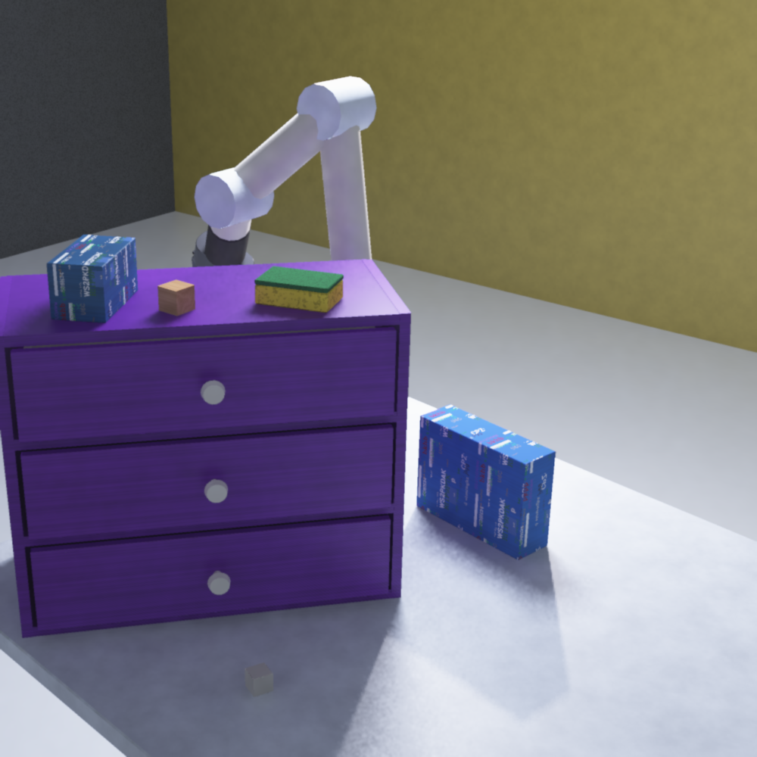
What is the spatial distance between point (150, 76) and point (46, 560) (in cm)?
500.8

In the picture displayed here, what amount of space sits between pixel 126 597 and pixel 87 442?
0.690ft

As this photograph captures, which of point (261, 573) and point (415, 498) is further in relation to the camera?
point (415, 498)

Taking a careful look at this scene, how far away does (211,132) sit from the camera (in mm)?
6153

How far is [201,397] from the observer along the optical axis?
142.3 cm

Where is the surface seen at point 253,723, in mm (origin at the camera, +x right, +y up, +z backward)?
(-139, -384, -1367)

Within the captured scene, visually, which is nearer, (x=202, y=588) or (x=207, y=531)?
(x=202, y=588)

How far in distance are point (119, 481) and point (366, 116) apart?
0.672 metres

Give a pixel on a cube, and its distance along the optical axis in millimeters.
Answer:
(176,297), 1419 millimeters

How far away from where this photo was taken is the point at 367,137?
558.1 centimetres

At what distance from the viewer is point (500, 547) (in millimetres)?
1720

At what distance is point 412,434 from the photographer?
2.069m

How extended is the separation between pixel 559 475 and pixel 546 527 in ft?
0.767

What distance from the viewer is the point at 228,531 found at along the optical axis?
1507 millimetres

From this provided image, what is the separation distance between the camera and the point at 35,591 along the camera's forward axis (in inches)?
57.94

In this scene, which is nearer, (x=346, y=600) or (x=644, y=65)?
(x=346, y=600)

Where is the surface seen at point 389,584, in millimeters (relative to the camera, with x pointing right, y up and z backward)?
(14, -270, -1608)

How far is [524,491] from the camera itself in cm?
166.0

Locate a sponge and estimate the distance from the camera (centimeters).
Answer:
[299,289], 144.6 centimeters
